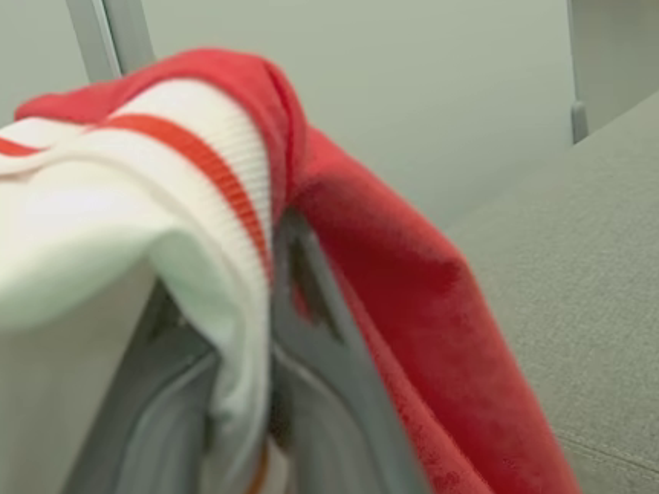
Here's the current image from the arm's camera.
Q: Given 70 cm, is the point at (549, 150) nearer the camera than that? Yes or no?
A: no
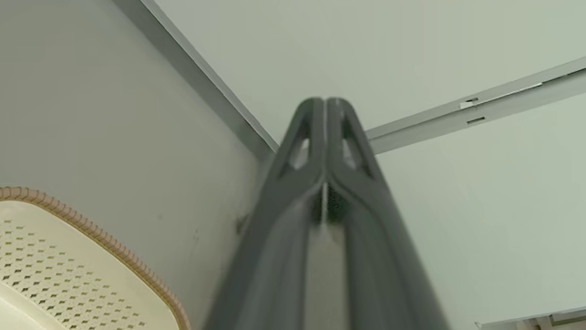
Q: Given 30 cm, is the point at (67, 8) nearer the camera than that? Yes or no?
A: no
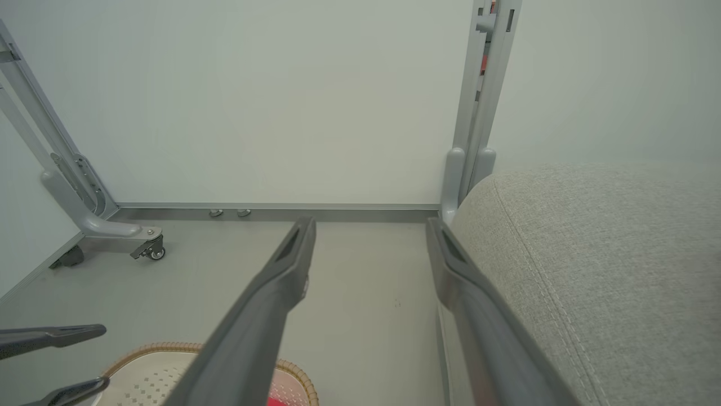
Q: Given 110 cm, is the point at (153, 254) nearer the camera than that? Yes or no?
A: yes
